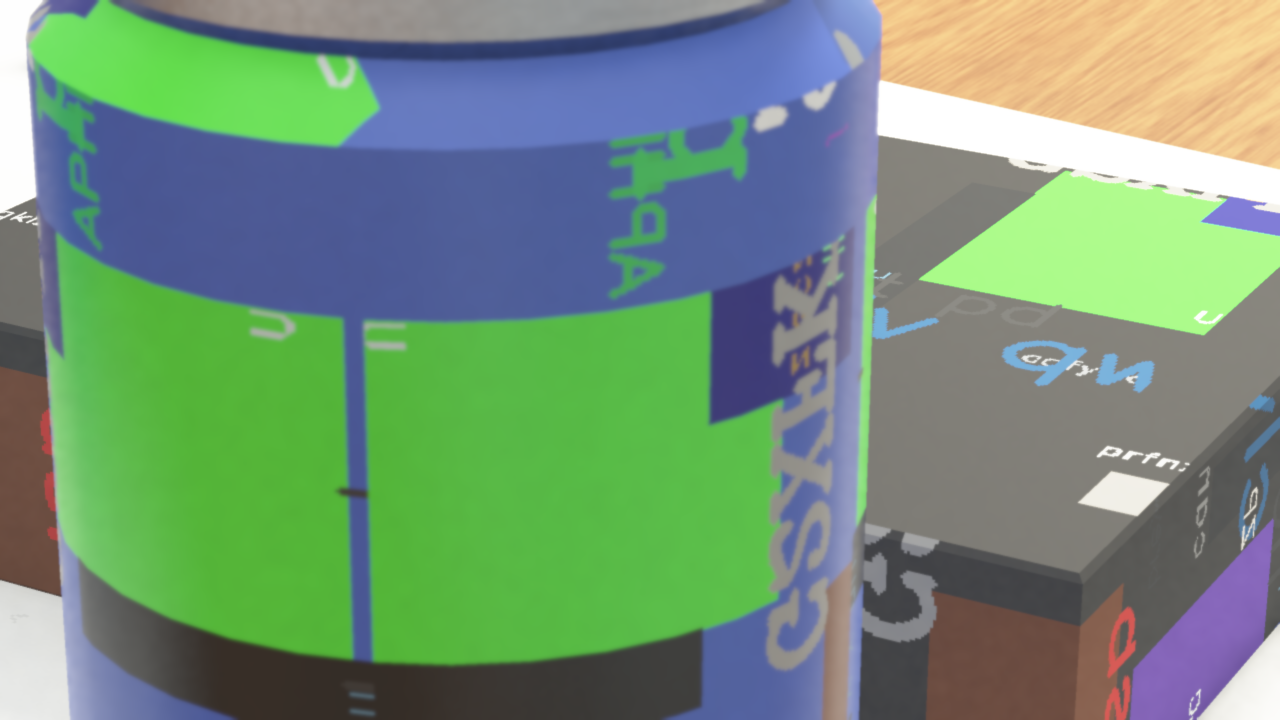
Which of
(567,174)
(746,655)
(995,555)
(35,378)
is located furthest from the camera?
(35,378)

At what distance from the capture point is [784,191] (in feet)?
0.803

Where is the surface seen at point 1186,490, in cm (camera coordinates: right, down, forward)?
(6.1, 1.5, 37.4)

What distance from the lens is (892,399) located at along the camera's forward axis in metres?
0.393

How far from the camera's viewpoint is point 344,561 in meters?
0.244

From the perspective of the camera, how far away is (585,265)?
0.237 meters

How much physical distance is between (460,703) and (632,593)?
0.015 meters

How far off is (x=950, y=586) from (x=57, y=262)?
5.20 inches

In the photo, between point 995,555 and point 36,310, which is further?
point 36,310

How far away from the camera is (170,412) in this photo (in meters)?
0.246

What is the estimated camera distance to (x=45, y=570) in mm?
424

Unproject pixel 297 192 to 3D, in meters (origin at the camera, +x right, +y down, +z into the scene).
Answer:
(-0.024, -0.012, 0.234)

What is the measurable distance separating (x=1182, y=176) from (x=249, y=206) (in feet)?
1.204

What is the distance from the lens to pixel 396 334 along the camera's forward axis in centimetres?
23.7

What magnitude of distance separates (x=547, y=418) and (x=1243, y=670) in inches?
7.45

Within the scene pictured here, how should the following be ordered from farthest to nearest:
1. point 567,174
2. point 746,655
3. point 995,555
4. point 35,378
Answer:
point 35,378
point 995,555
point 746,655
point 567,174

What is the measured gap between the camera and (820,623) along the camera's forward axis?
0.264 m

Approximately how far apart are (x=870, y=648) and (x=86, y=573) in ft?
0.408

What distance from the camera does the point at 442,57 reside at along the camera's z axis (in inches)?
9.19

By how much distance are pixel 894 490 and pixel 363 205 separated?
0.477ft

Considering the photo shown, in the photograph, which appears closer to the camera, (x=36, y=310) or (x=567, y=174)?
(x=567, y=174)

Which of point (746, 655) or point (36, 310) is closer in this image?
point (746, 655)

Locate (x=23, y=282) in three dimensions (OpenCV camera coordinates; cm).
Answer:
(-7.9, -1.0, 42.7)
